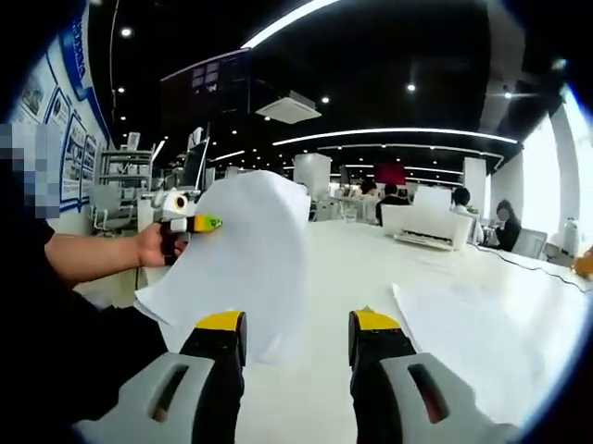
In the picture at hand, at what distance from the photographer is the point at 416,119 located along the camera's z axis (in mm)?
3055

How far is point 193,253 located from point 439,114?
14.030 ft

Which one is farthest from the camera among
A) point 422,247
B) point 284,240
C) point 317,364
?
point 422,247

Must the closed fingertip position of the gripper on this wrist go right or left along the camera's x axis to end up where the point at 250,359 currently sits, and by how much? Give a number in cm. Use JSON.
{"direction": "left", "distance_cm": 5.5}

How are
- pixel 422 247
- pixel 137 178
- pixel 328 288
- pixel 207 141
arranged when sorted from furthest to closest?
pixel 137 178 > pixel 207 141 > pixel 422 247 > pixel 328 288

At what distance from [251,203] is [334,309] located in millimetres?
204

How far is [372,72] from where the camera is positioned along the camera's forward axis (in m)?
2.054

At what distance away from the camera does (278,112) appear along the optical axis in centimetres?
319.8

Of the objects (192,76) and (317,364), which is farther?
(192,76)

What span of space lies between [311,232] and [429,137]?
15.802 feet

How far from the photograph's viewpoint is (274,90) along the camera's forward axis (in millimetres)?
2782

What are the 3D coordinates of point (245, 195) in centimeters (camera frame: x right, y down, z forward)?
(-8.6, -4.9, 31.6)

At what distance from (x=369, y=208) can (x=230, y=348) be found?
284.5cm

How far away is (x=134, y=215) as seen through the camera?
2102 mm

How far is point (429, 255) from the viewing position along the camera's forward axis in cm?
52.2

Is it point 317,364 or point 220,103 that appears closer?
point 317,364

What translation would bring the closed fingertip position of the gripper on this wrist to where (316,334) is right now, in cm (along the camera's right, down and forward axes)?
(1.1, 6.9, 6.8)

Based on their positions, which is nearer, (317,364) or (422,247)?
(317,364)

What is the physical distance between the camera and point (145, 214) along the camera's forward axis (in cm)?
138.9

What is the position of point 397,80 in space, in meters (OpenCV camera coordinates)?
(1.549, -2.210, 2.078)

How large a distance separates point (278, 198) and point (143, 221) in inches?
68.15

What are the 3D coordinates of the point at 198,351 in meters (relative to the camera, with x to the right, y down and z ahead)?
(-0.042, 0.055, 0.063)

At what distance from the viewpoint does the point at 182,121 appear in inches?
30.48

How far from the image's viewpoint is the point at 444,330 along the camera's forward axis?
173 millimetres

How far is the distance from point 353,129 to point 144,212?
4.439 meters

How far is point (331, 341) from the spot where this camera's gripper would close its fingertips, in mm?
93

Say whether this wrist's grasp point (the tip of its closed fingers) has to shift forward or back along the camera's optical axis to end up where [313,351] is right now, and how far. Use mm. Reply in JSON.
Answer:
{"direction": "forward", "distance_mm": 39}
